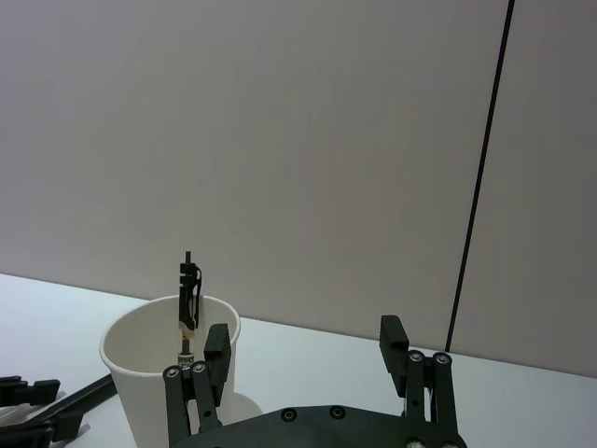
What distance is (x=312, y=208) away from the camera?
14.89 inches

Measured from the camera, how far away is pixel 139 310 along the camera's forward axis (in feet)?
0.89

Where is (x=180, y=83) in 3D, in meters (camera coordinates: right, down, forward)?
(-0.117, -0.144, 0.373)

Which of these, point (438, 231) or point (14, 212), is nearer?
point (438, 231)

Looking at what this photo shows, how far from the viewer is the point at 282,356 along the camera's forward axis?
0.39 m

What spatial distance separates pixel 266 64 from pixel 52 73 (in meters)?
0.26

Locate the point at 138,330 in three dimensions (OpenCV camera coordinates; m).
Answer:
(-0.116, 0.079, 0.270)

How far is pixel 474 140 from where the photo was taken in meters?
0.31

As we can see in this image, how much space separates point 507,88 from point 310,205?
200mm

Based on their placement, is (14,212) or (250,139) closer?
(250,139)

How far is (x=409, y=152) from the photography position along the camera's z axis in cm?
33.3

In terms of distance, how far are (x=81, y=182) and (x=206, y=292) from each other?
20.8cm

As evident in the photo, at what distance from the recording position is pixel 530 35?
0.912 feet

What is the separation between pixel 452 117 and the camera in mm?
313

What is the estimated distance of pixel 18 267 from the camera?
54.0 cm

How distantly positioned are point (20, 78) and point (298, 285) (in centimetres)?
40.3

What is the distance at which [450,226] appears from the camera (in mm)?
345

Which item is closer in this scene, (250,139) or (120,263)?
(250,139)

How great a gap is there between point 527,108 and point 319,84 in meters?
0.17

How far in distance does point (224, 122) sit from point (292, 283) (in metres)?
0.19

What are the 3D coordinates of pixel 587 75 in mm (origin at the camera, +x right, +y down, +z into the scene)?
(221, -113, 277)

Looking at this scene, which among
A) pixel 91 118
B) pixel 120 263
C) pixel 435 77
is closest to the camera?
pixel 435 77

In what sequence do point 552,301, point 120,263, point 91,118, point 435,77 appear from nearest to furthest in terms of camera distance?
point 435,77 < point 552,301 < point 91,118 < point 120,263
